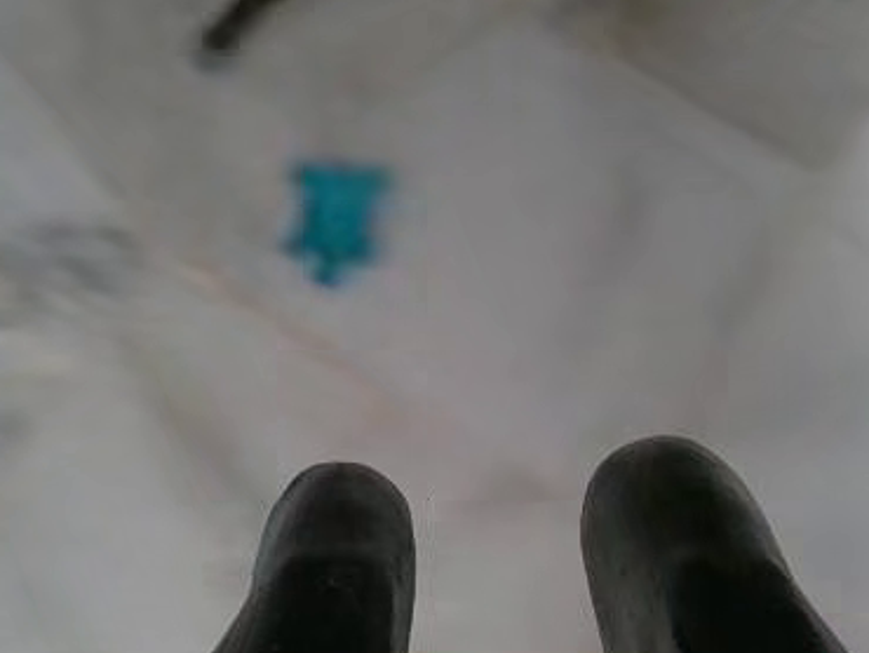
Prompt: Width across the blue scrap at x=337, y=217, please.
A. 31 mm
B. 44 mm
C. 63 mm
D. 22 mm
Response: C

Prompt: From end to end, how long is the blue scrap at x=337, y=217?
A. 60 mm
B. 149 mm
C. 38 mm
D. 94 mm
Response: D

